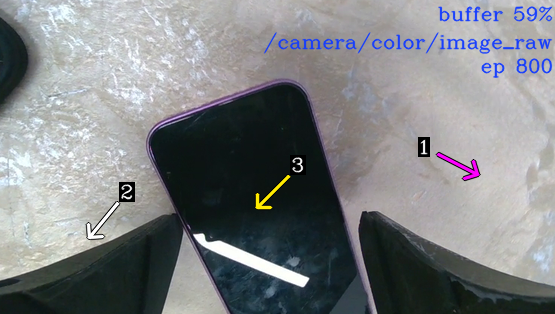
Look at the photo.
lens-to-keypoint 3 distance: 14.1 centimeters
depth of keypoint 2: 14.8 centimeters
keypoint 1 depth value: 16.8 centimeters
